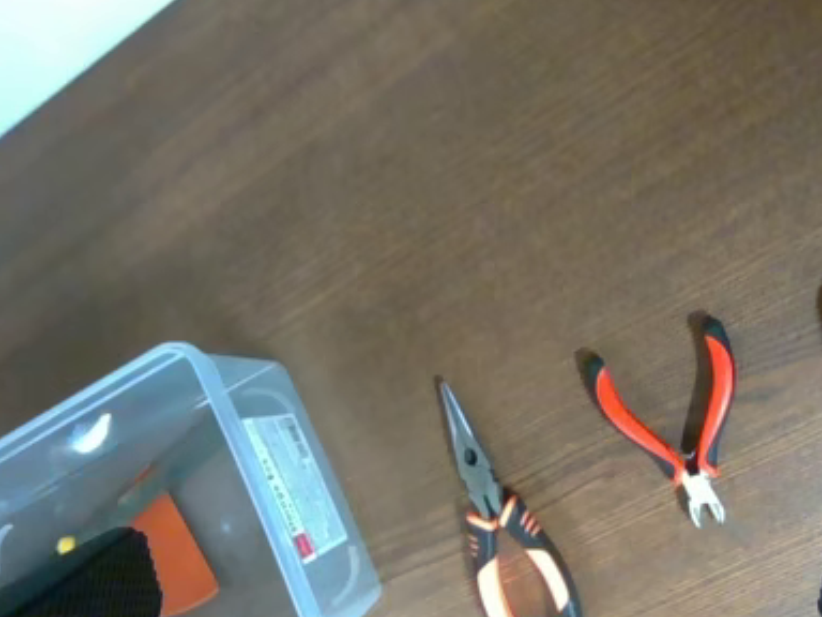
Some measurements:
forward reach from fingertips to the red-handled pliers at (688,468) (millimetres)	233
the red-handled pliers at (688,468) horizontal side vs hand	right
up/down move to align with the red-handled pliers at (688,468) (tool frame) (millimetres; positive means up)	-160
